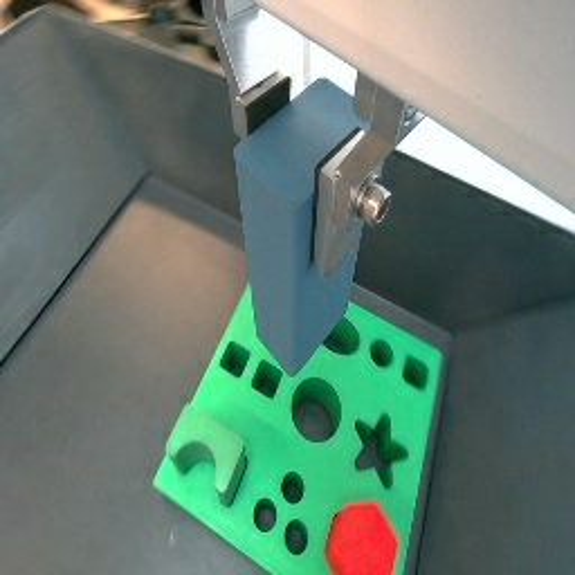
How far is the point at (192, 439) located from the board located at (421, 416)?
0.232 m
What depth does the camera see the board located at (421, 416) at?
0.365 m
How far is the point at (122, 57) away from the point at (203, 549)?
0.466 m
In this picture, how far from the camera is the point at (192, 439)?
0.296 m
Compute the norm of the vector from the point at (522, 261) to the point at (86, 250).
0.551 m
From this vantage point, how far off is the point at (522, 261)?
0.384 m
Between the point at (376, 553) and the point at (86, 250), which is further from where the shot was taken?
the point at (86, 250)
